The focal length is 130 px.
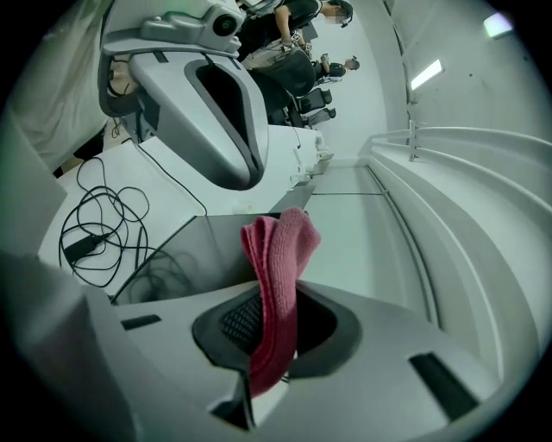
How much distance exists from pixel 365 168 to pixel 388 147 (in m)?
0.81

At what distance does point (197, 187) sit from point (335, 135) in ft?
11.93

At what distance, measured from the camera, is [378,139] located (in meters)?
2.29

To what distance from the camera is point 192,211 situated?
0.44 meters

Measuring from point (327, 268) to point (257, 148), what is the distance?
2.501ft

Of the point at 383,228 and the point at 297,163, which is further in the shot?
the point at 297,163

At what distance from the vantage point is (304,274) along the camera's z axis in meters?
0.68

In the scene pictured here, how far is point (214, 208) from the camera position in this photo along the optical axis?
53.3cm

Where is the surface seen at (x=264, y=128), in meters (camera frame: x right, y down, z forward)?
(-0.009, -0.055, 0.070)

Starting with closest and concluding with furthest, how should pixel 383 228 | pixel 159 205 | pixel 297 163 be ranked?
pixel 159 205, pixel 383 228, pixel 297 163

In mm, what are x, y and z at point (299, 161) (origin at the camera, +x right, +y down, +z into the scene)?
(252, -656, 1448)

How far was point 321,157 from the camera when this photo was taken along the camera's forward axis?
2.43m

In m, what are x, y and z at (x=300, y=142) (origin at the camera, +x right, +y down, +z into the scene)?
(0.274, -0.920, 1.460)

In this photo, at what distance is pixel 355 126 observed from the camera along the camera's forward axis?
2576 mm

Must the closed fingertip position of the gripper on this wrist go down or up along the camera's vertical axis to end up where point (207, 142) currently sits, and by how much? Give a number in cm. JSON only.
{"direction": "up", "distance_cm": 8.3}

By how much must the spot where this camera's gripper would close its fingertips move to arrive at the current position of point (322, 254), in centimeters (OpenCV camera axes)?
(28.6, 17.9, 68.2)

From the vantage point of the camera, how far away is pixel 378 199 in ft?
4.00

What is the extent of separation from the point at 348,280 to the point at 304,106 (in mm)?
2924

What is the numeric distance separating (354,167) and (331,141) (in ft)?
3.08

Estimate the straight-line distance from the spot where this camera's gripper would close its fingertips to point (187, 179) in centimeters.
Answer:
48.2

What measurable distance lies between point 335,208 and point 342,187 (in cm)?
65.8

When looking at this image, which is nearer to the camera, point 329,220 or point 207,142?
point 207,142

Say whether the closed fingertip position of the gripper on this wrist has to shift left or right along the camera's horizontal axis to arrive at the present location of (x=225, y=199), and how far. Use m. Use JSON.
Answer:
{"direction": "left", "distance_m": 0.241}

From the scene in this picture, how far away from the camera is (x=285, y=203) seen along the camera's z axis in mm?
983

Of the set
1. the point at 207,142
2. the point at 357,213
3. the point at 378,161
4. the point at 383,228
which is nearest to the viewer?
the point at 207,142

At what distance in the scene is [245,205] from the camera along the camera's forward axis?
1.957ft
